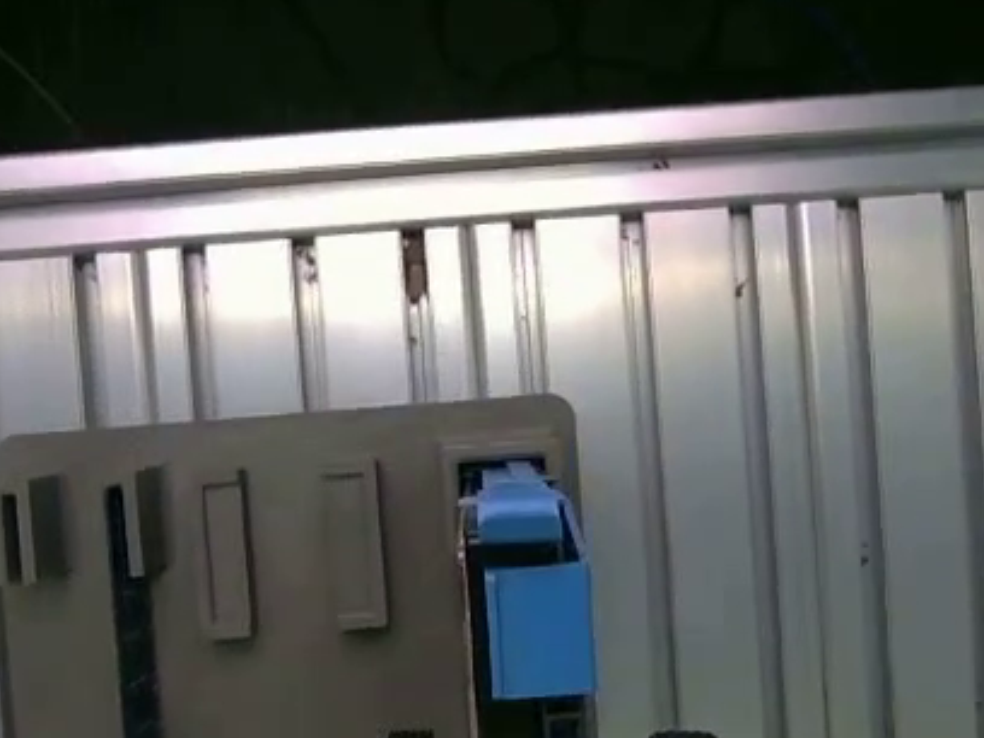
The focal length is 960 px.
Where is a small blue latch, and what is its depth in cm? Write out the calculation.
Location: (526, 526)
Endpoints: (484, 586), (590, 574)
Apparent span = √((590 − 484)² + (586 − 574)²) = 107 px
True span ≈ 2.1 cm
Distance from the camera = focal length × true span / apparent span = 960 × 2.1 / 107 = 18.8 cm
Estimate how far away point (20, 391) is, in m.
0.35
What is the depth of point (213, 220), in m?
0.35
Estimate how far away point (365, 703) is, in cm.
34.0
